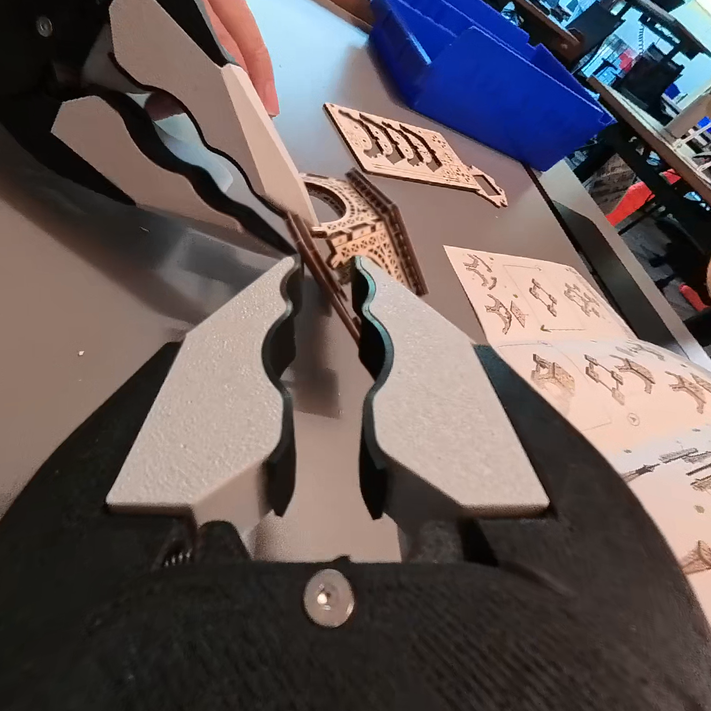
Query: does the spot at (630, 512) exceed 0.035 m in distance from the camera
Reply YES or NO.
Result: YES.
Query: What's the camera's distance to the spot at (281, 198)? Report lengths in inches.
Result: Around 5.9 in.
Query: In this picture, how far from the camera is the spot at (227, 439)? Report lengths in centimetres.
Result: Around 7.4 cm.
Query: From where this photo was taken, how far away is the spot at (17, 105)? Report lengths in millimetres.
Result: Around 144 mm.
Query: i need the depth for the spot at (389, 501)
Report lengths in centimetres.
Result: Around 7.8 cm.
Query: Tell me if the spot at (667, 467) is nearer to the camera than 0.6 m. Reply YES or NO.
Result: YES.
